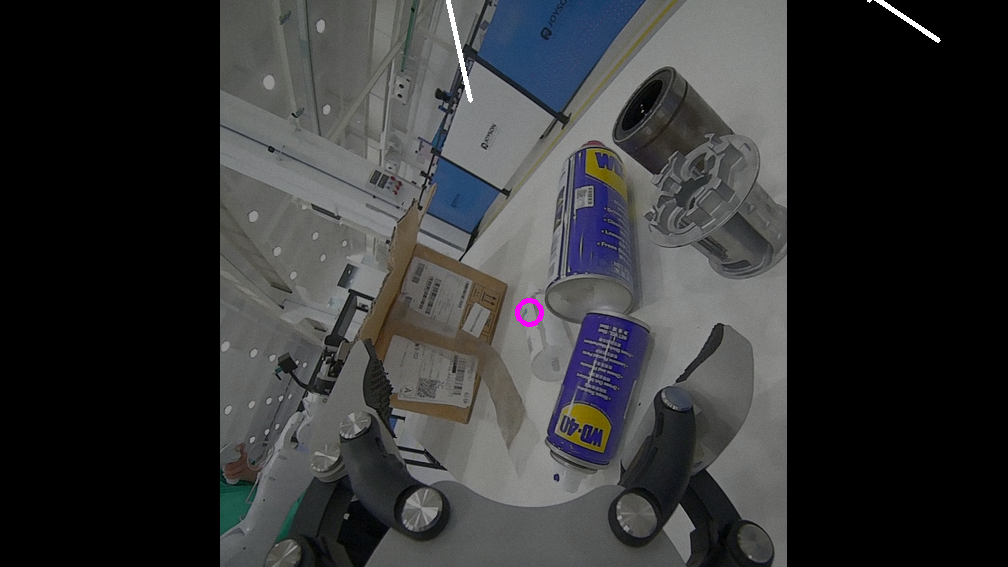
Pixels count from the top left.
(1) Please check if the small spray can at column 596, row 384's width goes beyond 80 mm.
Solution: No
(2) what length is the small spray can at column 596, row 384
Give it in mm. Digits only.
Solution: 125
